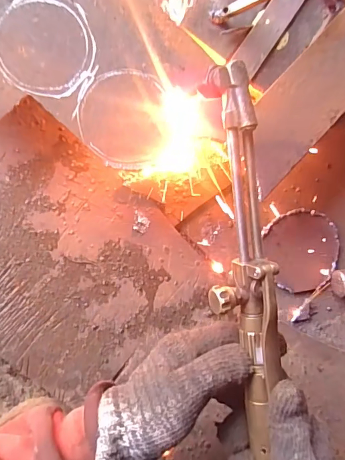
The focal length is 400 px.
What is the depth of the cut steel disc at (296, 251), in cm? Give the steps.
Opposite edges: (300, 208), (300, 293)
True span ≈ 10.4 cm
Span in the image = 293 - 208 = 85 px
Depth = focal length × true span / span in the image = 400 × 10.4 / 85 = 48.9 cm
